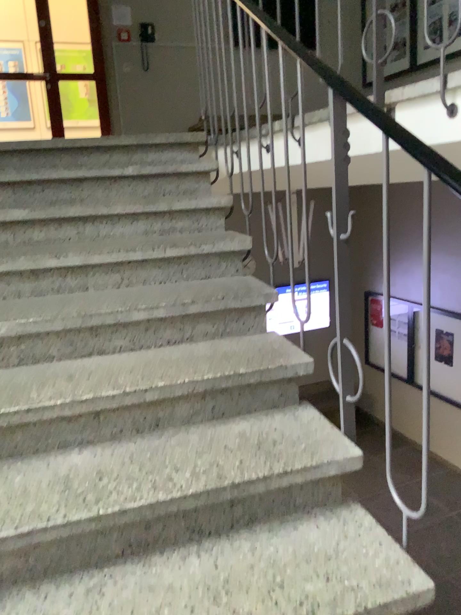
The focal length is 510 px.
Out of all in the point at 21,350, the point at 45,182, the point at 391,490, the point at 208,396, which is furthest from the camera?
the point at 45,182

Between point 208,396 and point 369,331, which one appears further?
point 208,396

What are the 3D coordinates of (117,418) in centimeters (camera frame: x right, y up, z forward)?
(-33, -34, 148)

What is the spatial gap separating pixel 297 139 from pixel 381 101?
0.46 metres

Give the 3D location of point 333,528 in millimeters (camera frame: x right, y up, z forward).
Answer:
(260, -568, 1271)

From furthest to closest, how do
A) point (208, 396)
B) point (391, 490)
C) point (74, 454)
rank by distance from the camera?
point (208, 396) → point (74, 454) → point (391, 490)

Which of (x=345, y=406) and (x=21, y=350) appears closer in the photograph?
(x=345, y=406)

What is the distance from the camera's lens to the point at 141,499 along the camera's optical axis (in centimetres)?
119

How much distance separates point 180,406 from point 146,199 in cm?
118

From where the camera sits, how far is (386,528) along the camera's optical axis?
1.25 meters

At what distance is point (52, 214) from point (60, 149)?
0.69m

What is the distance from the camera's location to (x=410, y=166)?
3.84 feet

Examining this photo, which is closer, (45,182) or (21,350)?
(21,350)

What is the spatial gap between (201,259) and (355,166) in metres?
0.94

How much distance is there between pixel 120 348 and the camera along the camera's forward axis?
1721 millimetres

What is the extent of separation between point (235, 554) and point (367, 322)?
0.65 m

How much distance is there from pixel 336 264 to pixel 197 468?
644 mm

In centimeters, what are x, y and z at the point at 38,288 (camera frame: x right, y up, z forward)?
(-72, 5, 191)

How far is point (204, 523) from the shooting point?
1.28m

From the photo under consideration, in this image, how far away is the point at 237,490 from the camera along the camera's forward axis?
127 centimetres

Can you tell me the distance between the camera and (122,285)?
6.19 ft

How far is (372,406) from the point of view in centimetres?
139

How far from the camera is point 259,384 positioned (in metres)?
1.57
